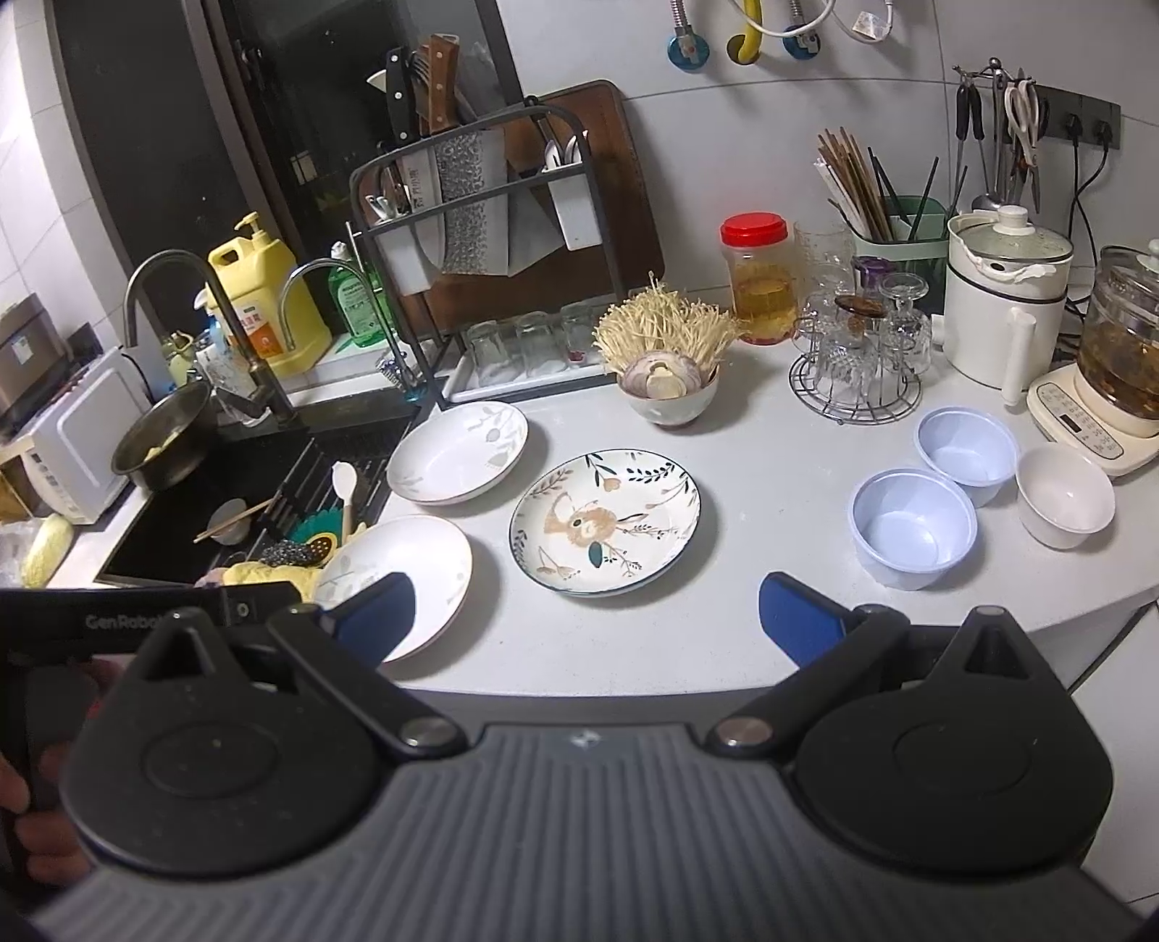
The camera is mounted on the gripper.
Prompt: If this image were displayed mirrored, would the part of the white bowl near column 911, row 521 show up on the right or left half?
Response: left

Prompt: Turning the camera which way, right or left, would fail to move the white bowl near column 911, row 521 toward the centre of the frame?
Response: left

